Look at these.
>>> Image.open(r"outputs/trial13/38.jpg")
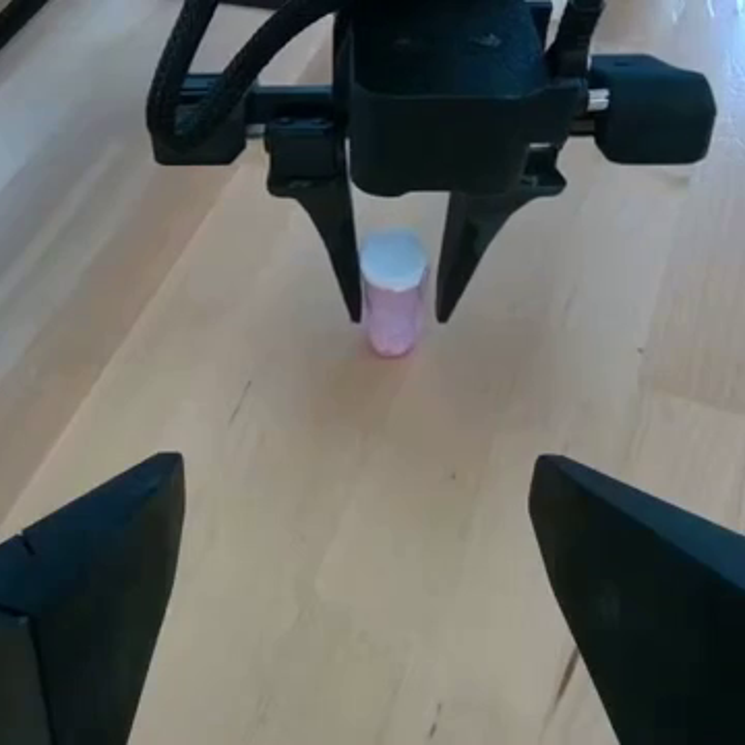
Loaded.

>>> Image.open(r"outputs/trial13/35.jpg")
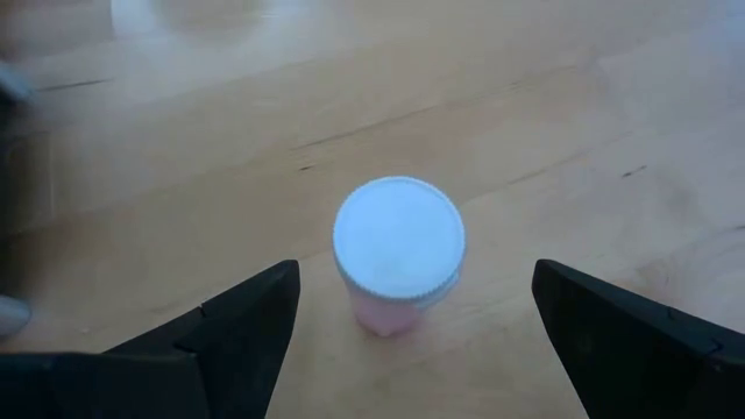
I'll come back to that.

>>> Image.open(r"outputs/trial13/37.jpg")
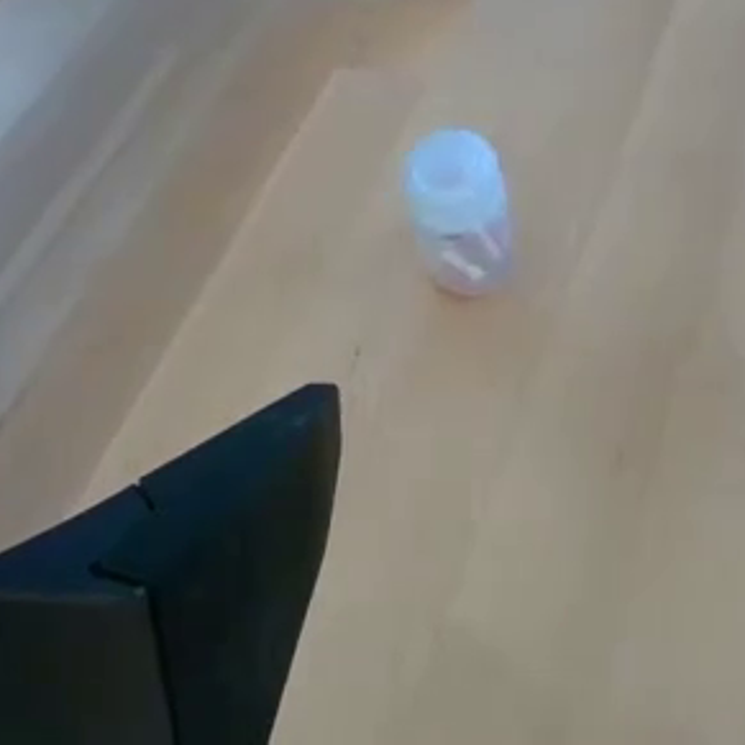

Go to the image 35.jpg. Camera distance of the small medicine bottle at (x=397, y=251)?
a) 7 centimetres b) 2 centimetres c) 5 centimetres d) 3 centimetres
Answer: a
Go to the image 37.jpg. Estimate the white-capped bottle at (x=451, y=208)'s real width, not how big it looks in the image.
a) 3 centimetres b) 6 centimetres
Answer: a
